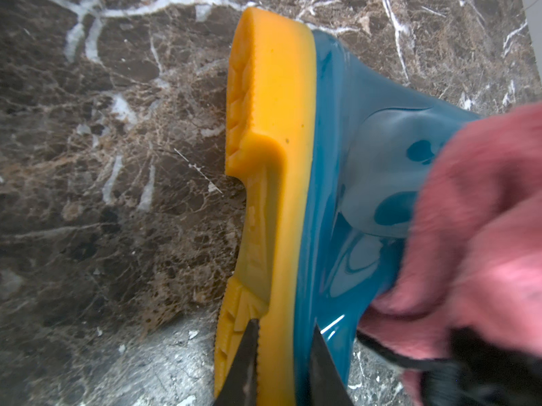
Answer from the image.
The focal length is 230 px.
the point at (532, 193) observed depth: 2.7 in.
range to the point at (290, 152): 3.1 in.
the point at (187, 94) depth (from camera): 5.3 in.
